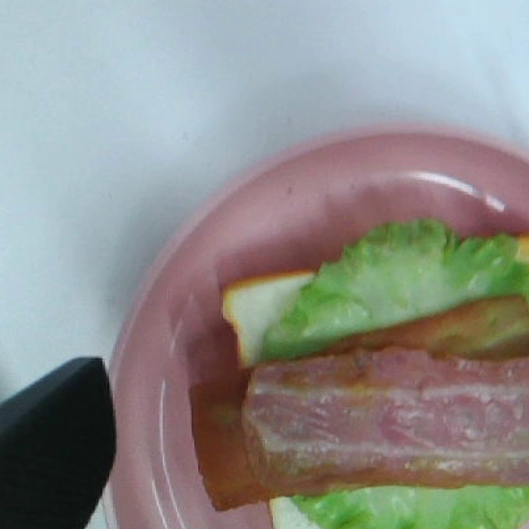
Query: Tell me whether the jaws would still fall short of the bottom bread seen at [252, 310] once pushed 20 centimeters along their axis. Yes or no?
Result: No.
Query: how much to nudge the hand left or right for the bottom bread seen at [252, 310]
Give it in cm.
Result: Left 3.5 centimeters.
